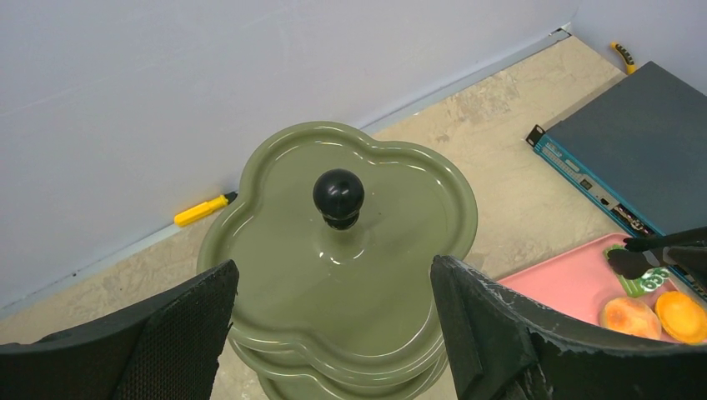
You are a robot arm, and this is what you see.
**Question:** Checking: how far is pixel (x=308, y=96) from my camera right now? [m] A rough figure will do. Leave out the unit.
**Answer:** 0.52

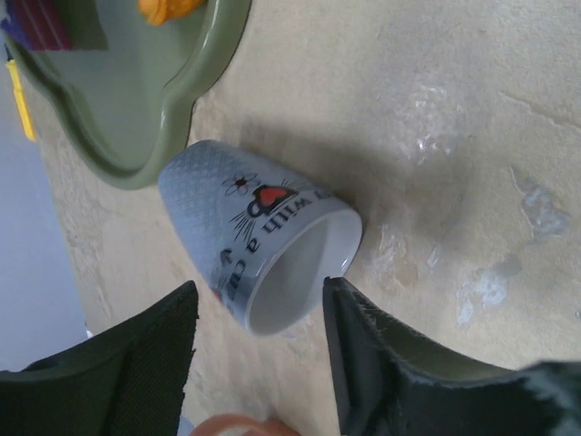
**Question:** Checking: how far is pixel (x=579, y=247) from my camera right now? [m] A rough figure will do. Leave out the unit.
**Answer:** 0.13

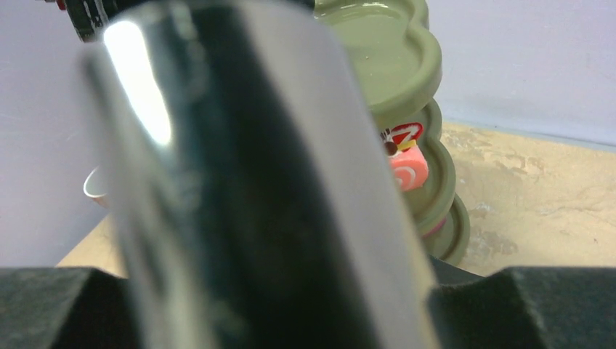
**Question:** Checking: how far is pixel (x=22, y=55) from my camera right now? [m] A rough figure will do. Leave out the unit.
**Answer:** 0.45

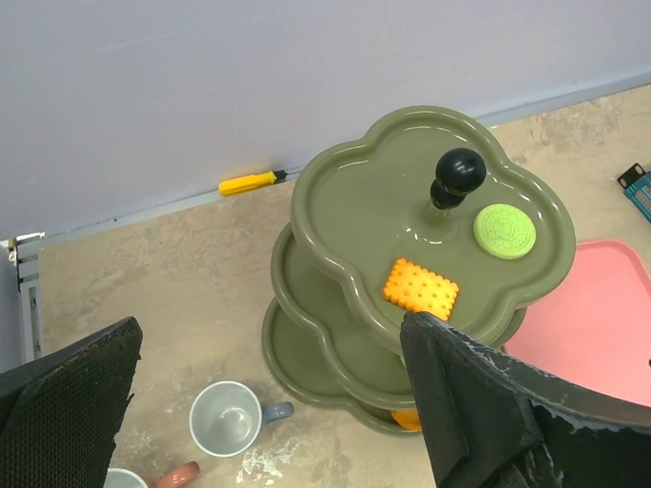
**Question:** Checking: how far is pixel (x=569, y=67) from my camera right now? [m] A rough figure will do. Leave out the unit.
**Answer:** 0.71

